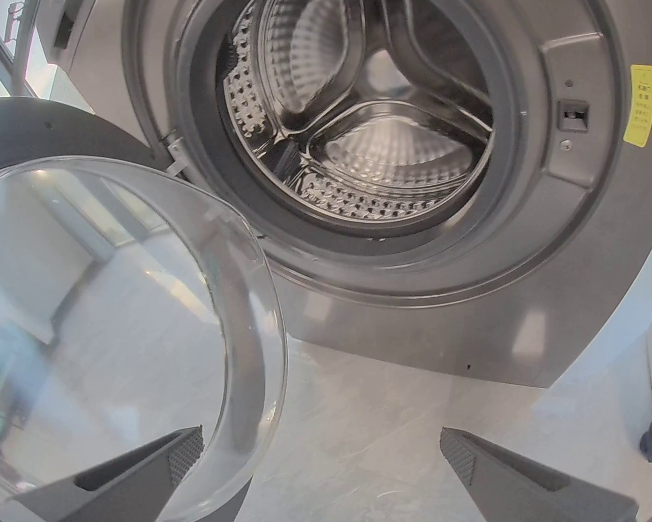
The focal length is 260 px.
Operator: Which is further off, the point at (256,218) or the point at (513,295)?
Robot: the point at (256,218)
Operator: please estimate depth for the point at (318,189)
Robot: about 55.5 cm
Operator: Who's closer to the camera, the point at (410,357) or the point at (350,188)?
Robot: the point at (410,357)
